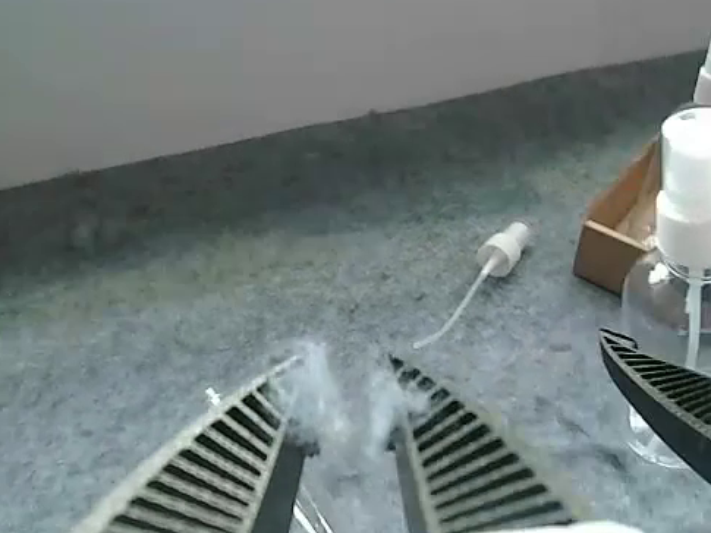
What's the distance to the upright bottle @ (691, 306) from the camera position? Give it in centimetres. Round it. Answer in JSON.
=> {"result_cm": 21}
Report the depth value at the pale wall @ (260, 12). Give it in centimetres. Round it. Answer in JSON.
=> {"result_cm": 48}
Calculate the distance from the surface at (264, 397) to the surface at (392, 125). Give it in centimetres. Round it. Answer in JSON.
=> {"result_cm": 42}
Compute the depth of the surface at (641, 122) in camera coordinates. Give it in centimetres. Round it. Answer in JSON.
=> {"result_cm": 50}
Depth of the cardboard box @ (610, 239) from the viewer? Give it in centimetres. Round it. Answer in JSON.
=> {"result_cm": 37}
